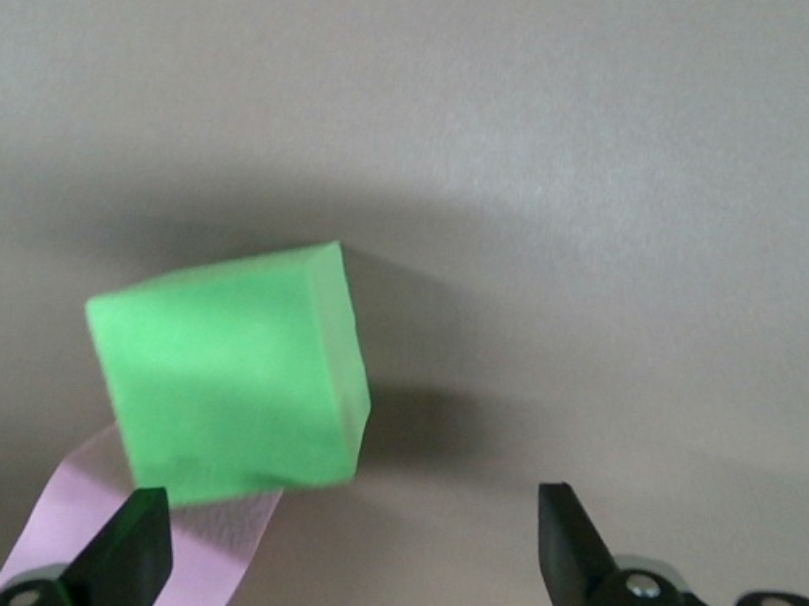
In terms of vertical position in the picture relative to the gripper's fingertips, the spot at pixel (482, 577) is further down.
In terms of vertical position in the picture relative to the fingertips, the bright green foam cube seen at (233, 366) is further up.
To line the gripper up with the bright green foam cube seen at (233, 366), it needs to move 29 millimeters left.
